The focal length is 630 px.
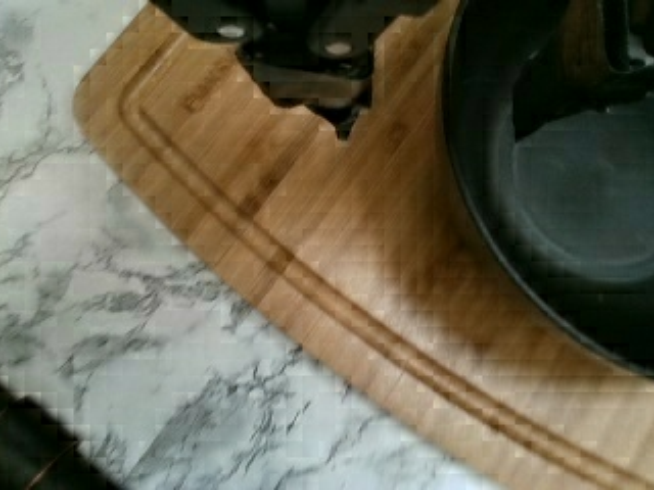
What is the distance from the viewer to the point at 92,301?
9.88 inches

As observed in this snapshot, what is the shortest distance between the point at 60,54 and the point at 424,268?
0.582 ft

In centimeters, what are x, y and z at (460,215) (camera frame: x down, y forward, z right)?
(-0.9, 20.0, 4.2)

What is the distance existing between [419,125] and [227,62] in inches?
3.19

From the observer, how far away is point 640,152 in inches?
10.27

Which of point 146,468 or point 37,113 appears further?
point 37,113

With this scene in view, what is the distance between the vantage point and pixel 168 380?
0.25 m

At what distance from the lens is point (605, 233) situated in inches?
9.97

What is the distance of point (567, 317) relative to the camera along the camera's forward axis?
0.23 meters

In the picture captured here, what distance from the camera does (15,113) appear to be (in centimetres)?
26.2

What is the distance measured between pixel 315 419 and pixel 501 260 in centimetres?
11.0

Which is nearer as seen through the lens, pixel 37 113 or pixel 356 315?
pixel 356 315

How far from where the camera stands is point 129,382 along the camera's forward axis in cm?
24.6

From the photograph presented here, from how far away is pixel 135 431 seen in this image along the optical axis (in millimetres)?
243

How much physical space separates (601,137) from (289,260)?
0.453 ft

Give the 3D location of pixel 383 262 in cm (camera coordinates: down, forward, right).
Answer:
(0.7, 24.4, 2.2)

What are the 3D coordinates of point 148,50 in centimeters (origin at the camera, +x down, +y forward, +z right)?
(-7.8, 25.0, -7.1)

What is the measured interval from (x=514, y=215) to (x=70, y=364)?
0.18 metres

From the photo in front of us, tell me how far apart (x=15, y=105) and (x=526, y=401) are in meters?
0.24

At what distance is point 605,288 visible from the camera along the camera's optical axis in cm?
24.6
